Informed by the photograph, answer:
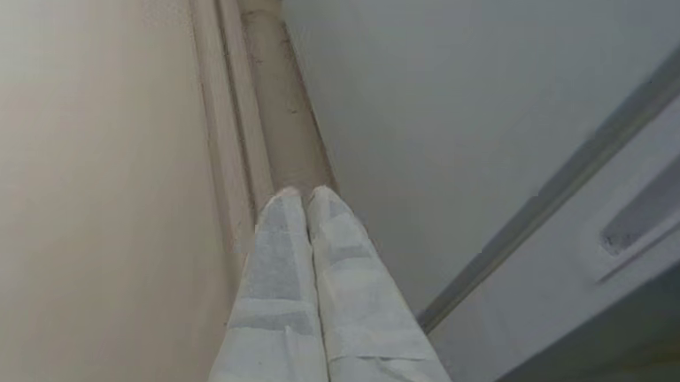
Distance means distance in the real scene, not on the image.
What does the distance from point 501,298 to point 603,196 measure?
0.07 metres

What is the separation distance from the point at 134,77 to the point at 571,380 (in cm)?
37.3

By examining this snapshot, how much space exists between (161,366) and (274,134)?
21.3 cm

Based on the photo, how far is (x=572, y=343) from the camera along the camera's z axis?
0.24 metres

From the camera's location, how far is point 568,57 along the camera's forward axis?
22.1 cm

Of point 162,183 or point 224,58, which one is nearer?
point 162,183

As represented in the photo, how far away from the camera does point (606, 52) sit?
0.21 meters

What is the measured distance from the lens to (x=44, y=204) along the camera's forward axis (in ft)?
1.18

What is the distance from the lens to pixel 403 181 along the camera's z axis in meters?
0.34

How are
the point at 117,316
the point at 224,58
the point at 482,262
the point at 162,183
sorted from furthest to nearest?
the point at 224,58 > the point at 162,183 > the point at 117,316 > the point at 482,262

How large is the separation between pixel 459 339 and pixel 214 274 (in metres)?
0.16

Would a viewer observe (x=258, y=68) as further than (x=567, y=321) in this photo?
Yes

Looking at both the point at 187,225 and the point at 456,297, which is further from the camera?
the point at 187,225

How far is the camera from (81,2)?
0.50 metres

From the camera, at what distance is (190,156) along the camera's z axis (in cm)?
41.9

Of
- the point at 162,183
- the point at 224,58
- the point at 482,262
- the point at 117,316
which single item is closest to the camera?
the point at 482,262

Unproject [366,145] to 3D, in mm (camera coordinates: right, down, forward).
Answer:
(15, -29, 383)

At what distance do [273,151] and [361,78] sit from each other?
10.1 cm

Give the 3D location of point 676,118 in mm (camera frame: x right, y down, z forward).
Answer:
(97, -20, 185)

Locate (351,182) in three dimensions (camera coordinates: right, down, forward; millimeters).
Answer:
(7, -5, 407)

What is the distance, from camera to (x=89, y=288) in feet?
1.09

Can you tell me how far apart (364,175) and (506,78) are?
15.0 centimetres

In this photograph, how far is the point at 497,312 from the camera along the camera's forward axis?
0.26 meters
